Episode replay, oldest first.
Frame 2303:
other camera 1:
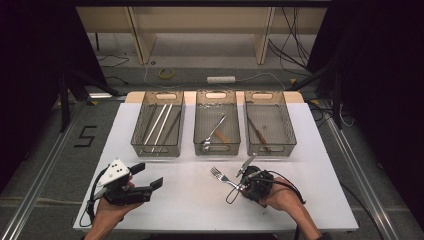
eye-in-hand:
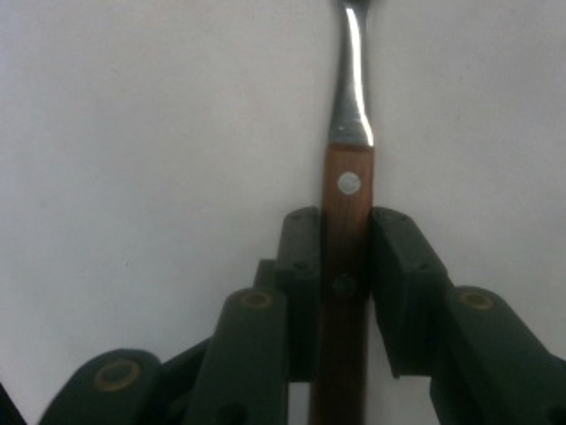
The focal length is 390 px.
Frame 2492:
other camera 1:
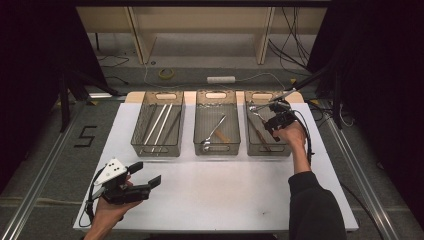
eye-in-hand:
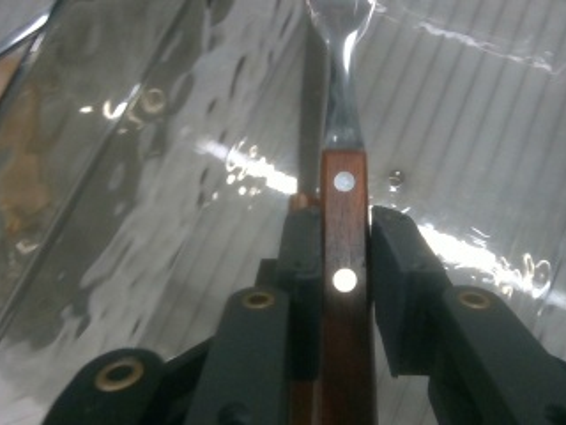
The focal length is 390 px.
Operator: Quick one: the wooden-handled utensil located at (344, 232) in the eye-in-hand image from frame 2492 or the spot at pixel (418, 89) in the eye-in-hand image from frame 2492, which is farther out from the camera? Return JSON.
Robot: {"estimate": "spot at pixel (418, 89) in the eye-in-hand image from frame 2492"}
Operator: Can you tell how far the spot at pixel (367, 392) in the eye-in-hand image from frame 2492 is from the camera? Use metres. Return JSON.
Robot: {"estimate_m": 0.084}
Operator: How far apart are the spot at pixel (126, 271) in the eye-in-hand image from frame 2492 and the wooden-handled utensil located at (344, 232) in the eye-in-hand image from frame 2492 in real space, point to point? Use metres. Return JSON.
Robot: {"estimate_m": 0.127}
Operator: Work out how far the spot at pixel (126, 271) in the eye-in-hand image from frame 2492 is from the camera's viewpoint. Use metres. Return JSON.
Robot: {"estimate_m": 0.180}
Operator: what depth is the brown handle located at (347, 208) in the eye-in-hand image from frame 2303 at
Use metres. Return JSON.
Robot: {"estimate_m": 0.089}
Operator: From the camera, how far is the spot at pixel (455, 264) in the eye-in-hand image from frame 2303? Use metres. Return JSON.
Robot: {"estimate_m": 0.108}
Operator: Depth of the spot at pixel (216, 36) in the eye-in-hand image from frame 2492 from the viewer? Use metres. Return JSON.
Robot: {"estimate_m": 0.196}
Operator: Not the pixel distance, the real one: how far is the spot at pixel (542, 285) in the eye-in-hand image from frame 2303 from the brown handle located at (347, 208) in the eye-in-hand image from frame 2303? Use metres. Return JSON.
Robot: {"estimate_m": 0.066}
